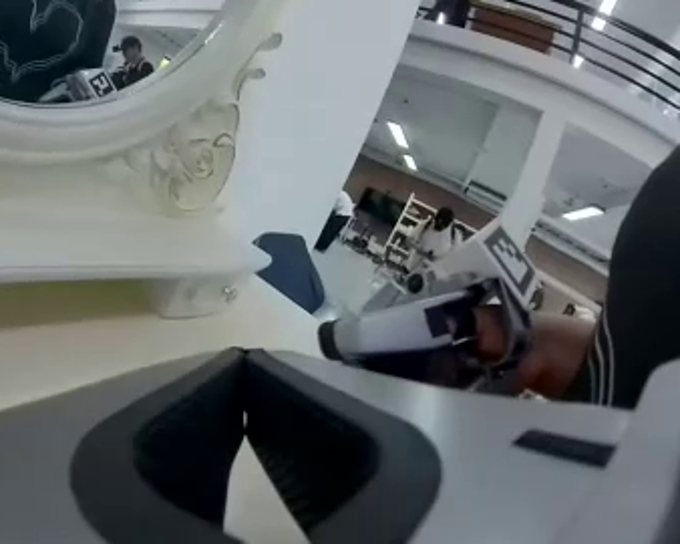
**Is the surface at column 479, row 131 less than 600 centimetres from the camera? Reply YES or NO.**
YES.

